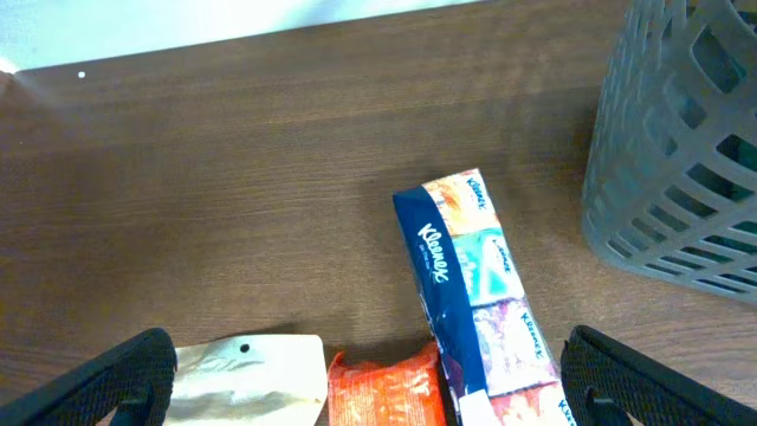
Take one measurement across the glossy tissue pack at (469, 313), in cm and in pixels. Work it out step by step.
Real size ≈ 6.7 cm
Endpoints: (431, 326), (524, 295)
Size in the image = sqrt((524 - 431)^2 + (326 - 295)^2) = 98 px
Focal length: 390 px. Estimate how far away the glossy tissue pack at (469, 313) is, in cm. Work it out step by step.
Distance from the camera = focal length * real size / size in the image = 390 * 6.7 / 98 = 26.7 cm
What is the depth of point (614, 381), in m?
0.080
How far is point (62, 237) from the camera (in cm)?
40.0
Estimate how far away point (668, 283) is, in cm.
30.3
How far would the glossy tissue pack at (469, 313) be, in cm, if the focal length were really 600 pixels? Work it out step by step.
Distance from the camera = focal length * real size / size in the image = 600 * 6.7 / 98 = 41.0 cm
